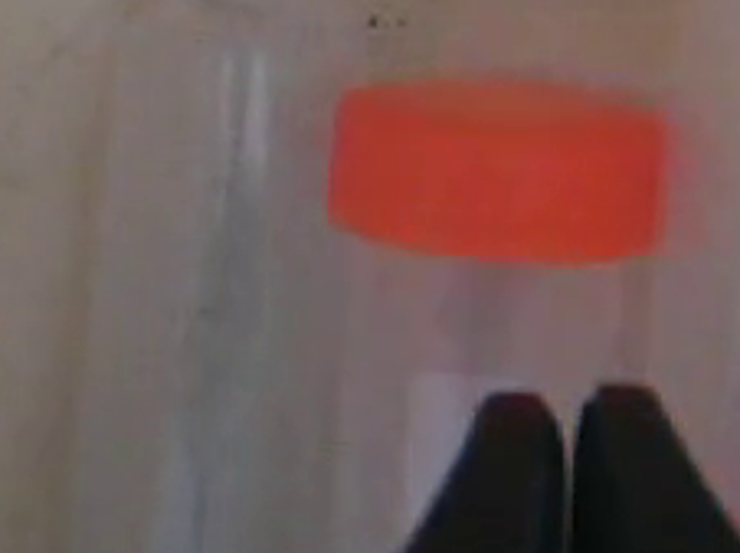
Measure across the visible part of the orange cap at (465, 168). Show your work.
Physical size: about 3.5 cm
Opposite edges: (329, 161), (669, 179)
Size in the image = sqrt((669 - 329)^2 + (179 - 161)^2) = 340 px
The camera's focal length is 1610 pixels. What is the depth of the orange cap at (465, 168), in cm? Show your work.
Depth = focal length * physical size / size in the image = 1610 * 3.5 / 340 = 16.6 cm
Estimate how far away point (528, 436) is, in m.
0.11
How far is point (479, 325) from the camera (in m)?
0.18
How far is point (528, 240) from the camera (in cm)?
15.7
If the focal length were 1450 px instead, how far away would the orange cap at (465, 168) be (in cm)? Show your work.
Depth = focal length * physical size / size in the image = 1450 * 3.5 / 340 = 14.9 cm
